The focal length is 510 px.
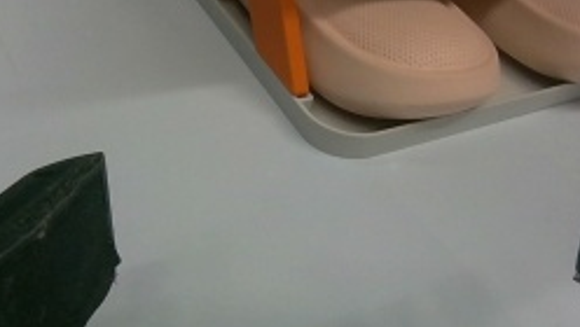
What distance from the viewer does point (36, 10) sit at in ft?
0.830

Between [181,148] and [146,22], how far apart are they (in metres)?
0.097

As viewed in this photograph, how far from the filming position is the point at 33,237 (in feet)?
0.229

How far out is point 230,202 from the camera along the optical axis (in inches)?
7.00

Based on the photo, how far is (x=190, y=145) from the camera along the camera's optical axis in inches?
7.69

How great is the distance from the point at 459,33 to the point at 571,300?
114 millimetres

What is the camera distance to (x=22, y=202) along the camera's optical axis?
2.97 inches

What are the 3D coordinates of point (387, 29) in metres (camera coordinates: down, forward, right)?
(-0.055, 0.206, 0.040)

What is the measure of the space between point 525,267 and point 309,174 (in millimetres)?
82

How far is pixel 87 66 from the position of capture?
8.83 inches

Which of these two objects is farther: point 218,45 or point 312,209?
point 218,45

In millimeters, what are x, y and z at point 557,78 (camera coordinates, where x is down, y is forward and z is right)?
(-42, 247, 132)

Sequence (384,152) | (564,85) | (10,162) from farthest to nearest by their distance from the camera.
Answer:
(564,85) > (384,152) > (10,162)

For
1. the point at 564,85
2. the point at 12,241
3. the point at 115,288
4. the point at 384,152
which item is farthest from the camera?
the point at 564,85

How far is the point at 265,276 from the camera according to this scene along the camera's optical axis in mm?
157

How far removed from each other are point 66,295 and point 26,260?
0.51 inches

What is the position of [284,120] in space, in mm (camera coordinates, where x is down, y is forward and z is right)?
(-18, 214, -2)

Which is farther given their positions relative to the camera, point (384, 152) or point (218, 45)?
point (218, 45)

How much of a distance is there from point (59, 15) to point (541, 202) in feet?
0.777

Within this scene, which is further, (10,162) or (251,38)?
(251,38)

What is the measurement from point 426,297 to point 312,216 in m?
0.047

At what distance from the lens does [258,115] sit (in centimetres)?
21.4

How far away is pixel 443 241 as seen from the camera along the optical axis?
0.176m
